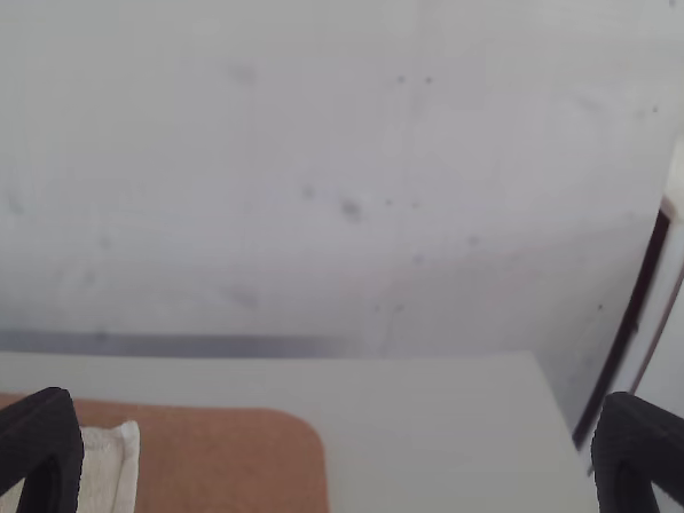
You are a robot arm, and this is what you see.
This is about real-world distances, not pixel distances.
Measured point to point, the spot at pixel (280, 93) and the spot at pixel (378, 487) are 44.6 centimetres apart.
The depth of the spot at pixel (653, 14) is 65.7 centimetres.
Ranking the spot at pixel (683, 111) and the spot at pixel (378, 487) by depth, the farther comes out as the spot at pixel (683, 111).
